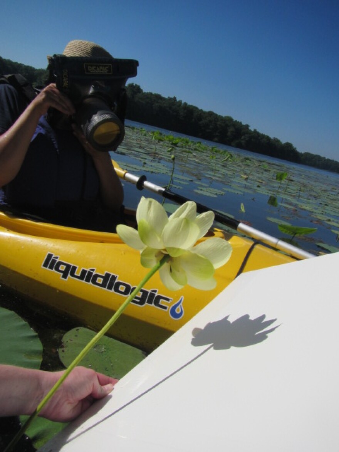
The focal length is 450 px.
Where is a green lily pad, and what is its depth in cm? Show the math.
Location: (100, 353)
Opposite edges: (62, 343), (138, 362)
Span in the image = √((138 - 62)² + (362 - 343)²) = 78 px
Physical span ≈ 20.2 cm
Depth = focal length × physical span / span in the image = 450 × 20.2 / 78 = 116.5 cm
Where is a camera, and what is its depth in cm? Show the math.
Location: (96, 94)
Opposite edges: (78, 56), (117, 145)
Span in the image = √((117 - 78)² + (145 - 56)²) = 97 px
Physical span ≈ 27.3 cm
Depth = focal length × physical span / span in the image = 450 × 27.3 / 97 = 126.6 cm
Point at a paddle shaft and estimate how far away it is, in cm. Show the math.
Location: (218, 216)
Opposite edges: (114, 168), (314, 256)
Span in the image = √((314 - 114)² + (256 - 168)²) = 219 px
Physical span ≈ 79.3 cm
Depth = focal length × physical span / span in the image = 450 × 79.3 / 219 = 162.9 cm
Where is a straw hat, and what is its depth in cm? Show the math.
Location: (85, 49)
Opposite edges: (64, 47), (109, 53)
Span in the image = √((109 - 64)² + (53 - 47)²) = 45 px
Physical span ≈ 13.9 cm
Depth = focal length × physical span / span in the image = 450 × 13.9 / 45 = 139.0 cm
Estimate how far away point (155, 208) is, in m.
0.62
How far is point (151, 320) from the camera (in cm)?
124.1
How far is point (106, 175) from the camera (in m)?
1.65
